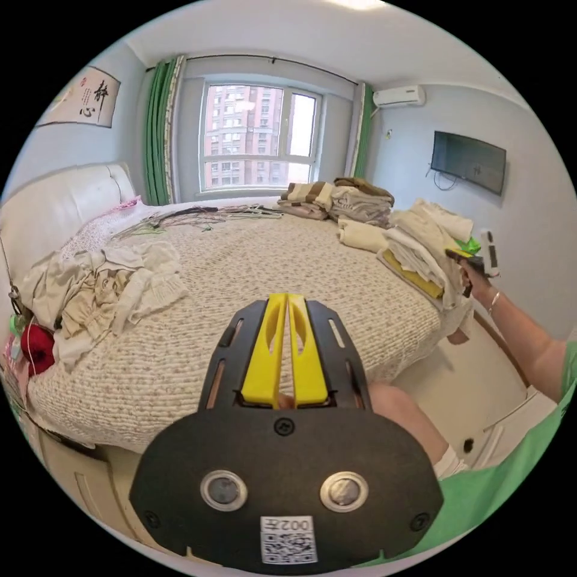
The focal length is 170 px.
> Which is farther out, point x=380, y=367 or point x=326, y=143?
point x=326, y=143
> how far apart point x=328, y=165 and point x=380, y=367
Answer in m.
3.10
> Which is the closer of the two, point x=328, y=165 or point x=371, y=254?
point x=371, y=254
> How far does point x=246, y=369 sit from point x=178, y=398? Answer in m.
0.26
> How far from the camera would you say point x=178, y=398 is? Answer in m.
0.22
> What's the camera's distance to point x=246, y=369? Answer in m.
0.07
